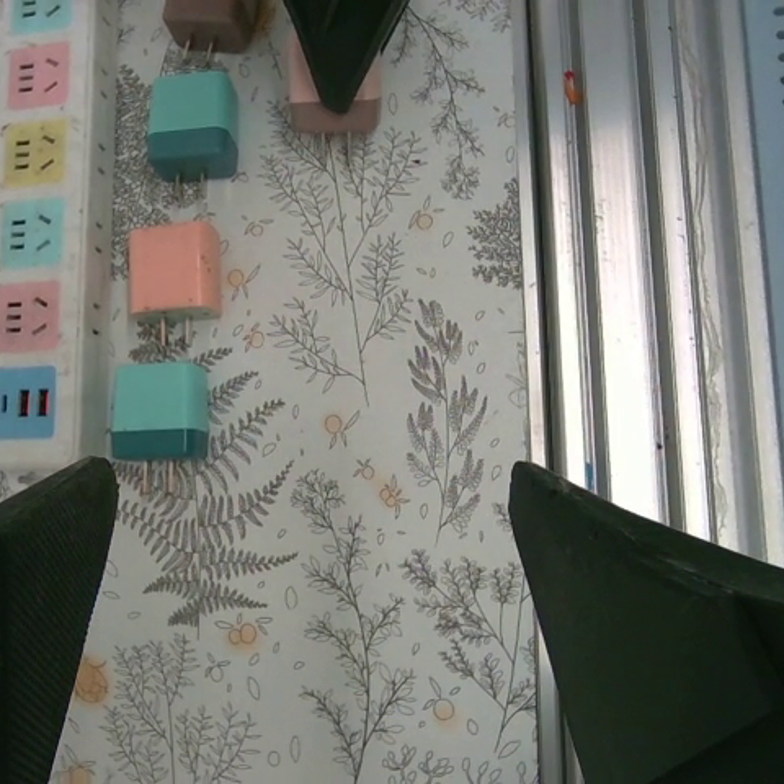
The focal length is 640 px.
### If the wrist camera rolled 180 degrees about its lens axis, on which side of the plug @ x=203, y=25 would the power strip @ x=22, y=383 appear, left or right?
right

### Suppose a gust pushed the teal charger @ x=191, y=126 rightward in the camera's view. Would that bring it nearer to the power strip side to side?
no

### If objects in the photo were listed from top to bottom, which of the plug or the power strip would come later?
the power strip

